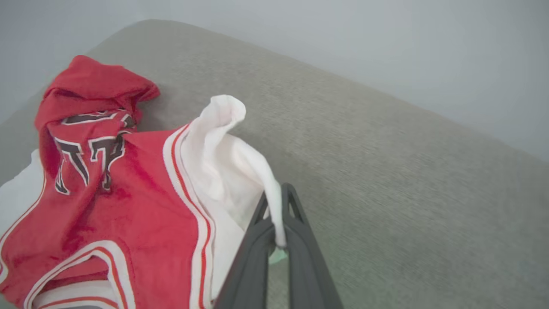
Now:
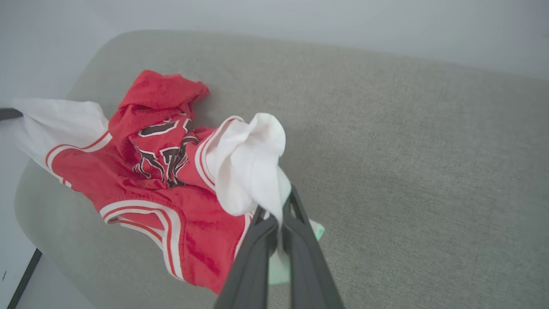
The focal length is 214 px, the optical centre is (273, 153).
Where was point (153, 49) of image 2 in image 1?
[172, 60]
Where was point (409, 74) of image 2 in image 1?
[470, 163]
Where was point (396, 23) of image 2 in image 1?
[436, 99]
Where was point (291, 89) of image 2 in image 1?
[336, 148]
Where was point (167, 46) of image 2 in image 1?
[189, 61]
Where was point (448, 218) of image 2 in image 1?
out of view
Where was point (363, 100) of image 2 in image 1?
[421, 181]
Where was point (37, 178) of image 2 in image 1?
out of view
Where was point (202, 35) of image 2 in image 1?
[232, 60]
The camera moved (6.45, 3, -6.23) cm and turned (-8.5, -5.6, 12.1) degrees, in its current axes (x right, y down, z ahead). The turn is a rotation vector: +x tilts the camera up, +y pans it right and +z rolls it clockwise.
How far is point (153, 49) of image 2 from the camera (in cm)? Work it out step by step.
Match in image 1: (172, 60)
Lens distortion: small
Without the rotation = (172, 60) rotated by (8.5, 5.6, -12.1) degrees = (170, 48)
Disparity in x = 170 - 153 = 17 px
Pixels from centre = 170 - 273 = -103 px
Depth = (focal length * move right - pixels from centre * move ahead) / disparity = (214 * 6.45 - (-103) * (-6.23)) / 17 = (1380.3 - 641.69) / 17 = 738.61 / 17 = 43.4 cm
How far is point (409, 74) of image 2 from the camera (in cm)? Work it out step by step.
Match in image 1: (470, 163)
Lens distortion: small
Without the rotation = (470, 163) rotated by (8.5, 5.6, -12.1) degrees = (511, 81)
Disparity in x = 511 - 409 = 102 px
Pixels from centre = 511 - 273 = 238 px
Depth = (focal length * move right - pixels from centre * move ahead) / disparity = (214 * 6.45 - 238 * (-6.23)) / 102 = (1380.3 - (-1482.74)) / 102 = 2863.04 / 102 = 28.1 cm
